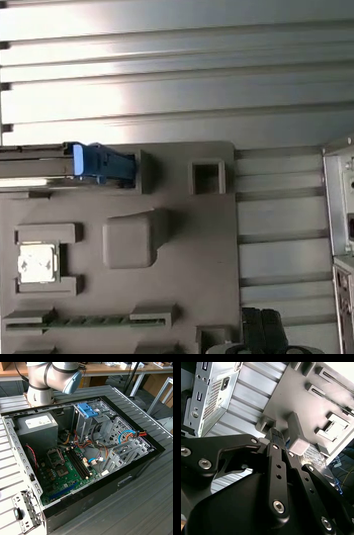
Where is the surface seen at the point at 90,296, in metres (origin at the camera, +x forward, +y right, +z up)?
(0.375, -0.078, -0.109)

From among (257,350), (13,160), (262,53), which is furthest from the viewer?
(262,53)

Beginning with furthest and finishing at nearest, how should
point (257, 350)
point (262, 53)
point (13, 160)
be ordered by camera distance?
point (262, 53) → point (13, 160) → point (257, 350)

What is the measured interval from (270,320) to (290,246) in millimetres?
228

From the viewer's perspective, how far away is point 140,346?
1.204 feet

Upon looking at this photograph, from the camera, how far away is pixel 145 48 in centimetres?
38.3

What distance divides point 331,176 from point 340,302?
0.11 metres

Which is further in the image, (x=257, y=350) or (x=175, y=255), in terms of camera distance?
(x=175, y=255)

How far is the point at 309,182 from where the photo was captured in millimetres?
362

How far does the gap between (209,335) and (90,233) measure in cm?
14.1

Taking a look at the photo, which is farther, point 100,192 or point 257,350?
point 100,192

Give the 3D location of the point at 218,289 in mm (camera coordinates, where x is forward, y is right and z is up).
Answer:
(364, 38, -103)

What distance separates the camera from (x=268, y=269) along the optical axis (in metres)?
0.36

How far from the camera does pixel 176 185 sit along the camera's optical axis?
0.37m

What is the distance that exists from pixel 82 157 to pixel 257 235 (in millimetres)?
205

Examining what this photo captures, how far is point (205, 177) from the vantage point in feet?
1.16

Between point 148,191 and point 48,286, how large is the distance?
12.3 cm

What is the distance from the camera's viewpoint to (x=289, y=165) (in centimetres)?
36.4

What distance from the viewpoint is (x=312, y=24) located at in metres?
0.37

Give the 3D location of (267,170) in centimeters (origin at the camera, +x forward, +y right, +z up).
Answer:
(36.7, 8.4, 0.6)

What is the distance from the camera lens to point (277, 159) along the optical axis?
0.37 metres

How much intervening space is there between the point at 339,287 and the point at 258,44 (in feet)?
0.77

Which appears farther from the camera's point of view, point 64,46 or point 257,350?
point 64,46
